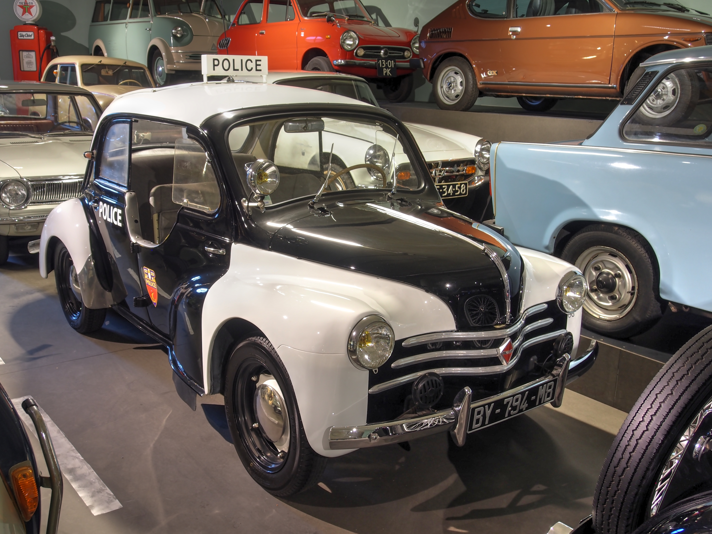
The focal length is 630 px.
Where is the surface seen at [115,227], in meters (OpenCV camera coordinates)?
(-1.38, -0.23, 3.56)

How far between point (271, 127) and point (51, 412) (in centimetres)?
187

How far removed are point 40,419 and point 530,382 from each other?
1.86 metres

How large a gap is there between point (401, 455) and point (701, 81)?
103 inches

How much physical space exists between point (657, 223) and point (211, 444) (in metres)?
2.61

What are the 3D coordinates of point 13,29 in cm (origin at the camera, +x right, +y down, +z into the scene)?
(-741, -513, 1343)

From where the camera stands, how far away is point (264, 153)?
3124mm

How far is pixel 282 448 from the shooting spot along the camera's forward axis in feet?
8.53

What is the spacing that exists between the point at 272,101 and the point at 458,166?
279cm

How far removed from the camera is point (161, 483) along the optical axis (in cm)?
273

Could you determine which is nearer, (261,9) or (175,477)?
(175,477)

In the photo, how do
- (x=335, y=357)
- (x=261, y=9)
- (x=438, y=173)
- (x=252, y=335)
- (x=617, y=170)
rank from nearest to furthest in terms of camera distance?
1. (x=335, y=357)
2. (x=252, y=335)
3. (x=617, y=170)
4. (x=438, y=173)
5. (x=261, y=9)

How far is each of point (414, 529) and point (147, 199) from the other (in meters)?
2.43

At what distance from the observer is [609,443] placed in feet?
10.5

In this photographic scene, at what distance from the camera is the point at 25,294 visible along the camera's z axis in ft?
16.1

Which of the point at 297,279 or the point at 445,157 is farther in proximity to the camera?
the point at 445,157

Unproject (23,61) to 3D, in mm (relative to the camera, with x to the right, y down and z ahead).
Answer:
(-7378, -4562, 13780)

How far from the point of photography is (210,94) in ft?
10.5

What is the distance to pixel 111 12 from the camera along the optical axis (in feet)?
41.2

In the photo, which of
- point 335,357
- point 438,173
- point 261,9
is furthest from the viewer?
point 261,9

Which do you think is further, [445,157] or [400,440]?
[445,157]

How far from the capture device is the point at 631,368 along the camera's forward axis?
3450 mm

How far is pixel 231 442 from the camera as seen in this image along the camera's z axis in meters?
3.05
